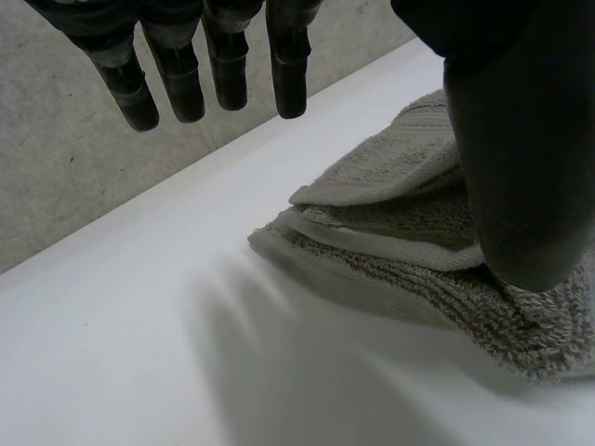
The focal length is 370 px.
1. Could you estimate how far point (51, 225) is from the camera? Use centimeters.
58.4
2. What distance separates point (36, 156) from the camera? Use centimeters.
55.2
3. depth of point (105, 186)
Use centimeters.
60.6
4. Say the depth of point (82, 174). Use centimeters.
58.6
